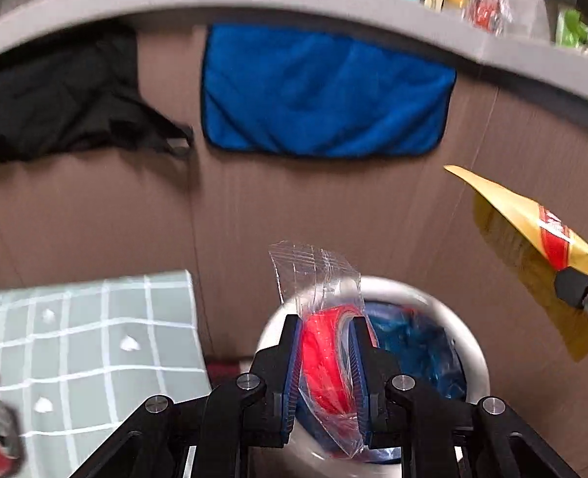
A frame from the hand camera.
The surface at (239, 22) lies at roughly 29.0 cm from the camera.
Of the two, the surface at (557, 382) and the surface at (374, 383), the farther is the surface at (557, 382).
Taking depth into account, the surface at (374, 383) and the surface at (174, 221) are 42.4 cm apart.
